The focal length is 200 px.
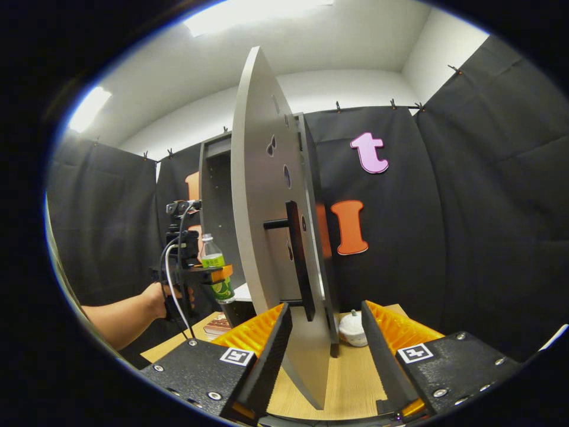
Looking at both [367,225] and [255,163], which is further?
[367,225]

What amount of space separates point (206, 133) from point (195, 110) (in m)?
0.448

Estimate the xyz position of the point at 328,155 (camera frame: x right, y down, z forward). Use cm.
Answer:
(20.9, -33.6, 89.8)

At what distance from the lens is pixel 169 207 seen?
0.386 meters

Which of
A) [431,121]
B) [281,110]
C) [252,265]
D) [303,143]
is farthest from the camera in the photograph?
[431,121]

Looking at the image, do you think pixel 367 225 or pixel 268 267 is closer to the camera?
pixel 268 267

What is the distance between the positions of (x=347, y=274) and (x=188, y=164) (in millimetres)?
1129

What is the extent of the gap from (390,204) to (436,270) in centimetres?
48.4

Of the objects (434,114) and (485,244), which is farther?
(434,114)

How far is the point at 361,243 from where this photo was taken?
826mm

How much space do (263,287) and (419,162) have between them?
1018mm

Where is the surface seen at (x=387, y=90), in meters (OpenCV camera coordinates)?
(0.714, -1.091, 0.998)

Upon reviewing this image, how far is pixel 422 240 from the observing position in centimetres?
74.7

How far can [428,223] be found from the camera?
0.744 m

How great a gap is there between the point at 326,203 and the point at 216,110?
1329mm

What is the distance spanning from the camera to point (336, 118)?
90.7 centimetres

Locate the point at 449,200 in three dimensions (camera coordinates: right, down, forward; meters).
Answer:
(0.834, -0.084, 0.700)

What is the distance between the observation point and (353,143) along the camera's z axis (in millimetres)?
870

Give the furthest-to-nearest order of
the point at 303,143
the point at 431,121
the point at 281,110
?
the point at 431,121 → the point at 303,143 → the point at 281,110

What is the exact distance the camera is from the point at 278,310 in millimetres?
138

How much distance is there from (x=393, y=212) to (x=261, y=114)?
0.805 metres

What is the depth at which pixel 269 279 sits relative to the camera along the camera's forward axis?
0.187 meters

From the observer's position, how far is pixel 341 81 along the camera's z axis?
1.105 m
